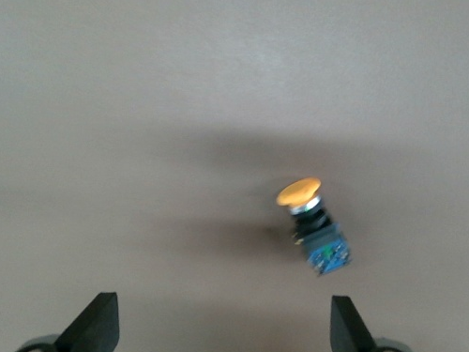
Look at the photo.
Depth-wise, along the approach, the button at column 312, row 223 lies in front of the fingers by 14.6 centimeters.
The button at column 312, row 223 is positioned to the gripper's right.
